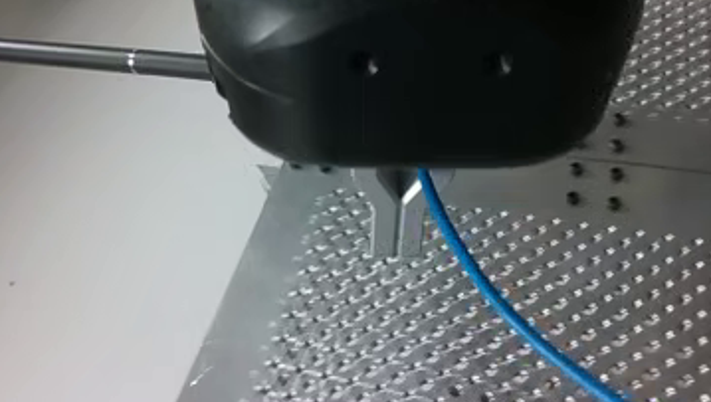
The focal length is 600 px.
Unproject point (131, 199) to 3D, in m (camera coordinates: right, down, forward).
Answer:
(-0.552, -0.005, 1.485)

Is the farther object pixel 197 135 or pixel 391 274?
pixel 197 135

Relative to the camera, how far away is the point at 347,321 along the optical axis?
0.449 m

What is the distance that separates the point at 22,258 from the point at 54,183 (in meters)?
0.230

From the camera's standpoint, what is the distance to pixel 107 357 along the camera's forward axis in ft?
4.036

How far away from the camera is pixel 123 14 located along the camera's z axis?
6.388ft

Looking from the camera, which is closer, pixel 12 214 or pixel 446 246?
pixel 446 246

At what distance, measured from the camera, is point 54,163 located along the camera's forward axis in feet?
5.278

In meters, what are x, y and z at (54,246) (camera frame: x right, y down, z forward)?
(-0.715, 0.108, 1.431)

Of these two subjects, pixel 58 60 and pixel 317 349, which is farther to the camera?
pixel 58 60

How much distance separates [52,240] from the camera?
1.444m

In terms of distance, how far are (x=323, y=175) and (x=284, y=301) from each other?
127 mm

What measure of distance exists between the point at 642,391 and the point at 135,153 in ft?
4.719

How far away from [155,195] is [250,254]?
1.064m

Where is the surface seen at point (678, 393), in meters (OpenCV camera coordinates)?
(0.206, 0.122, 0.383)

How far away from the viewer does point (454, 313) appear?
0.440 m

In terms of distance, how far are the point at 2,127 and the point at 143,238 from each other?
0.678 metres

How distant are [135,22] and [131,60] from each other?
131.4 cm

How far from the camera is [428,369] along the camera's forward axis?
0.418 metres

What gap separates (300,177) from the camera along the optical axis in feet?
1.778

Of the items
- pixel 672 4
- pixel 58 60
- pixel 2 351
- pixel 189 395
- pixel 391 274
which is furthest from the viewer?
pixel 2 351

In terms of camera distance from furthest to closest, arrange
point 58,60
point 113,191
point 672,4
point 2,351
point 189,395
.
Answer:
point 113,191 → point 2,351 → point 58,60 → point 672,4 → point 189,395

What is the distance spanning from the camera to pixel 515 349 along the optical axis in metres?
0.417
